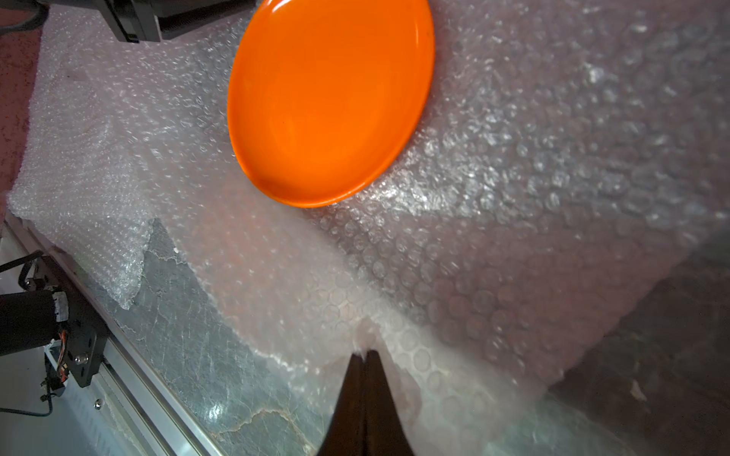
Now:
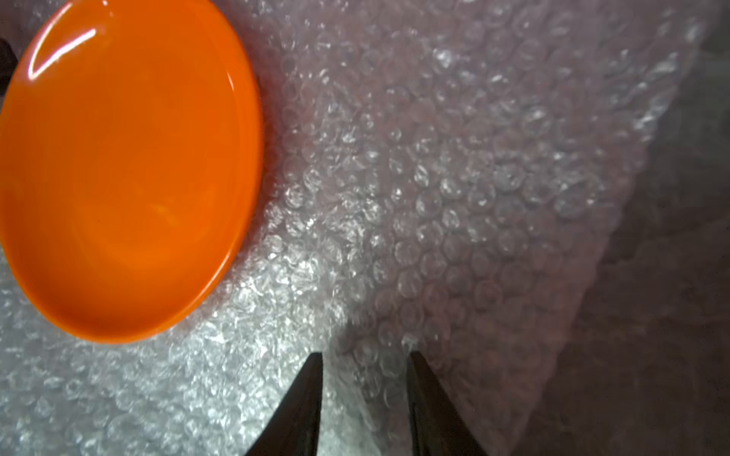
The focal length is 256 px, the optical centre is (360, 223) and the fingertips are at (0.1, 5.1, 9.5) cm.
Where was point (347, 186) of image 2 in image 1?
[477, 153]
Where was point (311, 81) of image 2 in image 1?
[474, 64]
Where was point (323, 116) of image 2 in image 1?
[475, 95]
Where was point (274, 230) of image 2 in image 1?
[409, 167]
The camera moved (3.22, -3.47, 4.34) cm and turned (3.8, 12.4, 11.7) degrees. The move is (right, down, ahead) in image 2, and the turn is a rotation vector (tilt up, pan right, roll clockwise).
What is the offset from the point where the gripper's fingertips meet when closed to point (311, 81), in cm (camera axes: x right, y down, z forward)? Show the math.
In image 1: (474, 64)
Lens distortion: small
Corrected for the turn = (474, 64) rotated by (-3.8, -12.4, -11.7) degrees = (381, 82)
Shift in x = 381 - 311 = 70 px
Pixels from centre = 381 - 360 = 21 px
Depth = (focal length * move right - pixels from centre * move ahead) / shift = (256 * 3.22 - 21 * 4.34) / 70 = (824.32 - 91.14) / 70 = 733.18 / 70 = 10.5 cm
Right of the camera ~ -2.0 cm
Down from the camera ~ -5.4 cm
From the fingertips = (right, down, depth) - fingertips = (-2.0, -5.4, 10.5) - (0.1, 5.1, 9.5) = (-2.1, -10.5, 1.0) cm
Between the fingers? no
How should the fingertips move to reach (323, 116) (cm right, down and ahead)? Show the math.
In image 1: (475, 95)
Lens distortion: small
Corrected for the turn = (475, 95) rotated by (-3.8, -12.4, -11.7) degrees = (388, 109)
Shift in x = 388 - 323 = 65 px
Pixels from centre = 388 - 360 = 28 px
Depth = (focal length * move right - pixels from centre * move ahead) / shift = (256 * 3.22 - 28 * 4.34) / 65 = (824.32 - 121.52) / 65 = 702.8 / 65 = 10.8 cm
Right of the camera ~ -1.6 cm
Down from the camera ~ -4.2 cm
From the fingertips = (right, down, depth) - fingertips = (-1.6, -4.2, 10.8) - (0.1, 5.1, 9.5) = (-1.7, -9.3, 1.3) cm
Between the fingers? no
